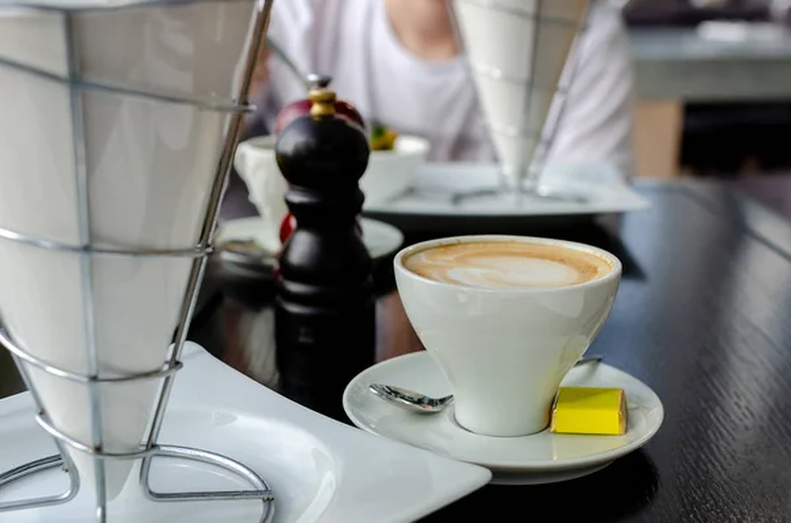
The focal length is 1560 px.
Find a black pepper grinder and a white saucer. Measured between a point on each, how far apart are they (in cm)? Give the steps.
Black pepper grinder: pixel (323, 258), depth ≈ 88.4 cm
White saucer: pixel (501, 449), depth ≈ 69.6 cm
Difference in the image plane ≈ 12.3 cm
Depth difference = 88.4 - 69.6 = 18.8 cm
Distance = √(difference in the image plane² + depth difference²) = √(12.3² + 18.8²) = 22.5 cm
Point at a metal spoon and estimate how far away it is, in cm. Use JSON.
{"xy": [434, 403], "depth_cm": 73.9}
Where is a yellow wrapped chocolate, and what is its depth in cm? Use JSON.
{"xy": [589, 411], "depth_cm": 70.6}
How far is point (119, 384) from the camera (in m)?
0.608
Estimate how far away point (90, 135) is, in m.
0.562
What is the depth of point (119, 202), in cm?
57.6
